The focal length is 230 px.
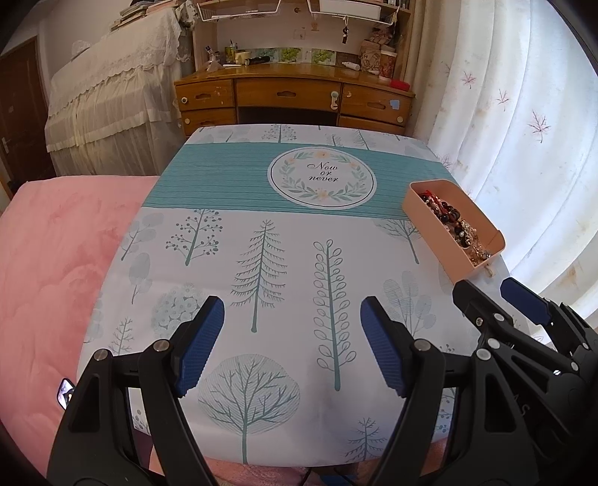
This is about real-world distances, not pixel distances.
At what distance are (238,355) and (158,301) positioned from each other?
0.411 feet

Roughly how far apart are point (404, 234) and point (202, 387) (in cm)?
34.0

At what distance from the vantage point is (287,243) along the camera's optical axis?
12.27 inches

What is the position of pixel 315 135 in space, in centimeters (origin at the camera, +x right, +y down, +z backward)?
(5.7, -25.0, -53.9)

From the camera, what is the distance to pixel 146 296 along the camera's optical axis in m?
0.248

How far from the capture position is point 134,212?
1.728ft

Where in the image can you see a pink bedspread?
(52, 262)

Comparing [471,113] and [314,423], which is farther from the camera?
[471,113]

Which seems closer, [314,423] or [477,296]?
[477,296]

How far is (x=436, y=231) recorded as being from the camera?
291mm

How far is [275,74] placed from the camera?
33.95 inches

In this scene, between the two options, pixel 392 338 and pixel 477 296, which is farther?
pixel 477 296

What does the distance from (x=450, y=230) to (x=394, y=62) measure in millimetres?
1089

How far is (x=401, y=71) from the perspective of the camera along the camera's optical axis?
92.3 centimetres

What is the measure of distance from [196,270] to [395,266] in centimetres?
26.6

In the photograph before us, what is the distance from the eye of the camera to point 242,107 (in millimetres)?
1005

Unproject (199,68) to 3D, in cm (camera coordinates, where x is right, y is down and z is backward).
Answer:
(-55.8, -99.3, -102.6)

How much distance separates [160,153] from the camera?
110.7cm
